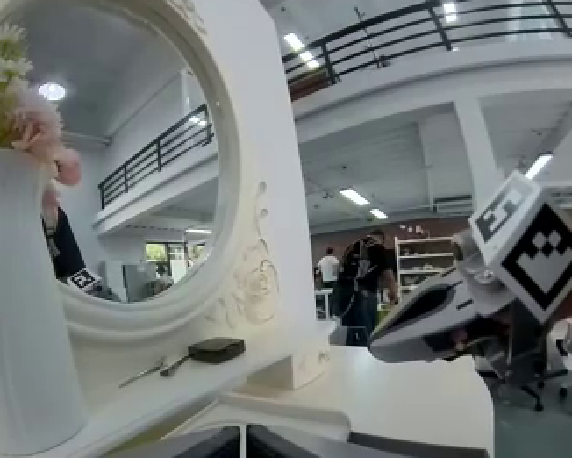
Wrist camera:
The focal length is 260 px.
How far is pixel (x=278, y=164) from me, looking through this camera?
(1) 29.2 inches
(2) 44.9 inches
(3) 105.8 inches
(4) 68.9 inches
(1)
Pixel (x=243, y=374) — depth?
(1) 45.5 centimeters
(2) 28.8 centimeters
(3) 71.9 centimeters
(2)
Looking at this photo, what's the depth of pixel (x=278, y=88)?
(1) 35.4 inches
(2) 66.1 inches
(1)
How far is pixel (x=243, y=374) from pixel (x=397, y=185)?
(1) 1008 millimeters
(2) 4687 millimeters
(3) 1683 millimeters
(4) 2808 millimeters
(2)
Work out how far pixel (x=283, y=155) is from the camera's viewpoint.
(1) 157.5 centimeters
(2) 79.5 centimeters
(2)
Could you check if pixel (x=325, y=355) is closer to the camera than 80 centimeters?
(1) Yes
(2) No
(1)
